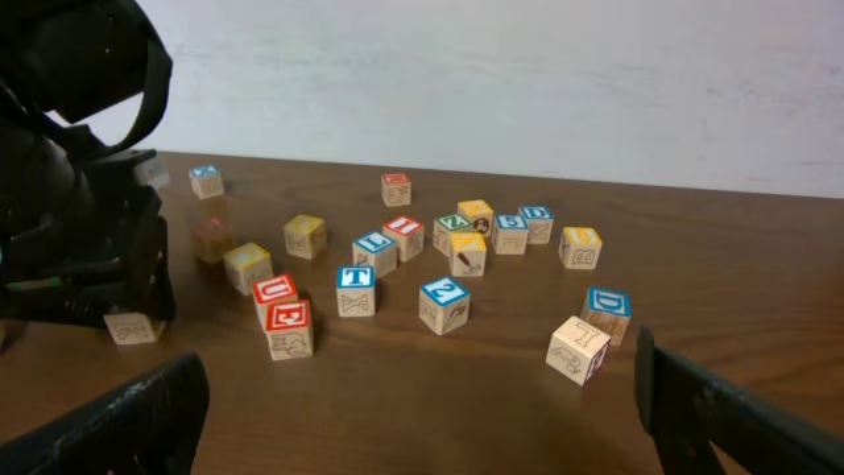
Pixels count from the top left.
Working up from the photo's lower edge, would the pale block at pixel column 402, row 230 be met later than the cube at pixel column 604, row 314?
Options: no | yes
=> yes
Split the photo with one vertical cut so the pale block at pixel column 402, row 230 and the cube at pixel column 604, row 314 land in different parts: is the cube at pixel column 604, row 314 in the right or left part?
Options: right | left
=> right
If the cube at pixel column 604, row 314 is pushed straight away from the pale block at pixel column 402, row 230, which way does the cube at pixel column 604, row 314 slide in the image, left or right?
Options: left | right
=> right
